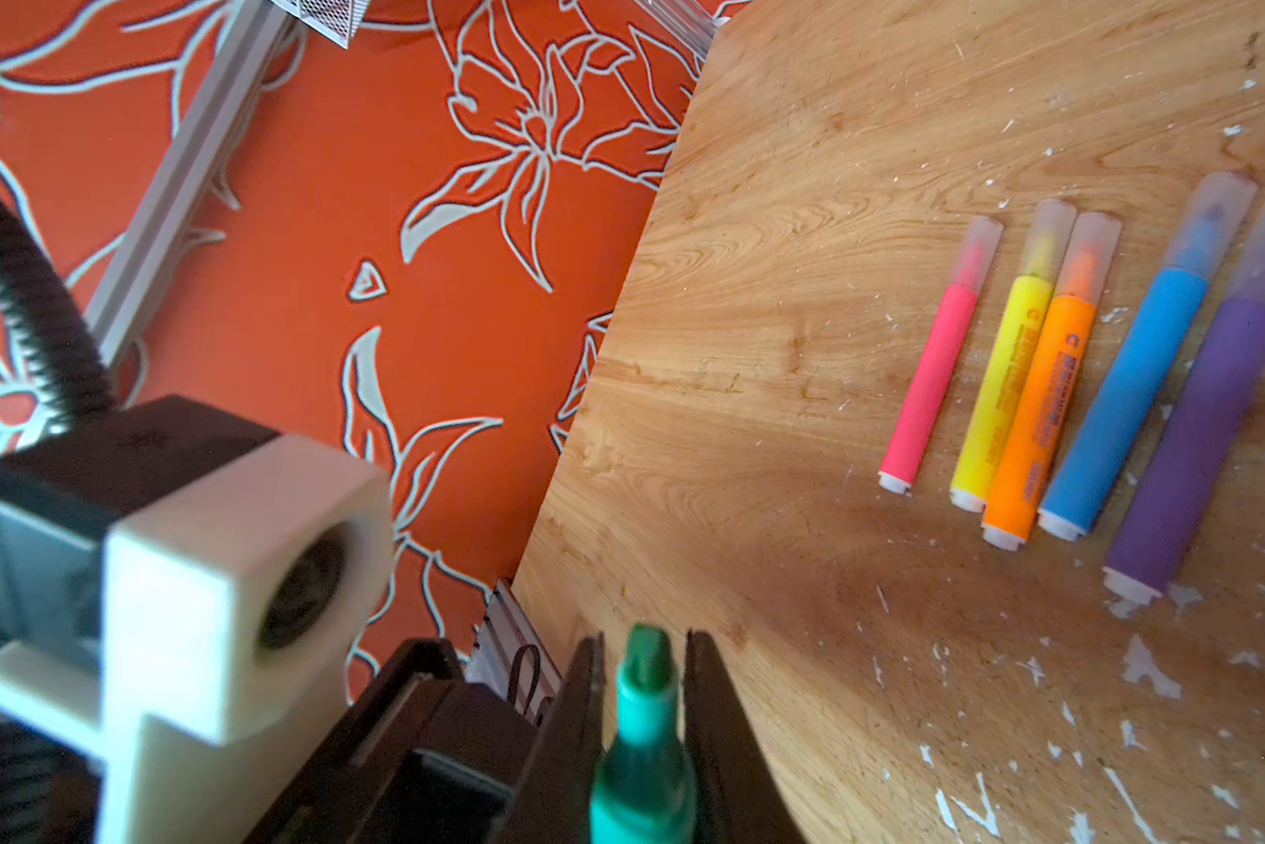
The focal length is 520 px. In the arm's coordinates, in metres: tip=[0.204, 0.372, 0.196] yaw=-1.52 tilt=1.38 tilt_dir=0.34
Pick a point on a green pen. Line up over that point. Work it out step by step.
Green pen: pixel (644, 752)
Going straight down, the gripper lands at: (640, 661)
Offset right in the picture ≈ 0.020 m
Offset up in the picture ≈ -0.016 m
Picture right, in the arm's axes = (cos(yaw), sin(yaw)) = (cos(-1.52), sin(-1.52)) = (0.051, -0.999)
Picture up, in the arm's axes = (-sin(yaw), cos(yaw)) = (0.999, 0.051)
Move = offset right * picture right + offset up * picture up = 0.020 * (0.051, -0.999) + (-0.016) * (0.999, 0.051) = (-0.015, -0.021) m
Goal = tip + move = (0.204, 0.372) + (-0.015, -0.021) = (0.189, 0.351) m
Distance to move = sqrt((-0.015)^2 + (-0.021)^2) = 0.026 m
Lined up before the move (within 0.02 m)? 0.026 >= 0.02, so no
